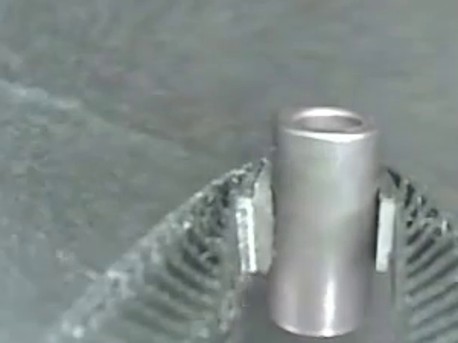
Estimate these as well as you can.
How long is the dark metal sleeve please? Answer in m. Roughly is fine. Tell me briefly.
About 0.04 metres.

what depth is the dark metal sleeve at
Answer in m. Roughly is fine. Tell me briefly.
0.12 metres from the camera.

